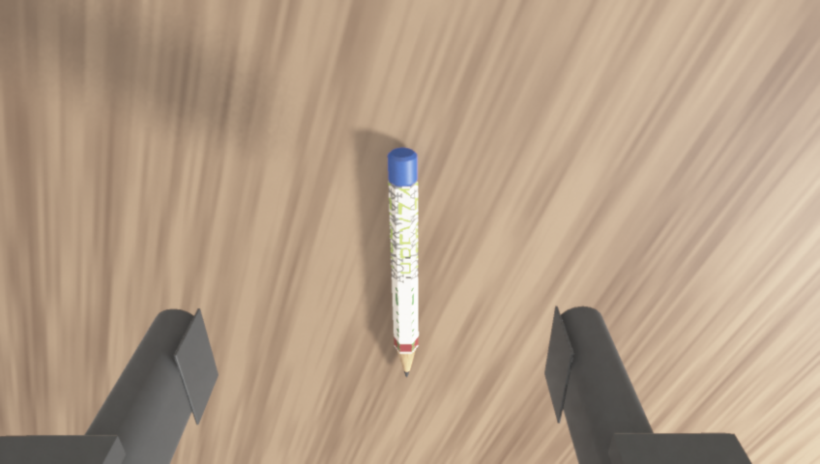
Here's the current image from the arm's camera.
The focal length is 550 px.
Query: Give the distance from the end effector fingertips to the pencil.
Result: about 5.2 cm
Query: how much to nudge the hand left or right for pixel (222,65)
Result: left 4.8 cm
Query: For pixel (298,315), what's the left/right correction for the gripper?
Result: left 3.7 cm
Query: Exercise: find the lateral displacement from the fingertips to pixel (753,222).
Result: right 12.8 cm
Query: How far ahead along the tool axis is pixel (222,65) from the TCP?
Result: about 5.9 cm
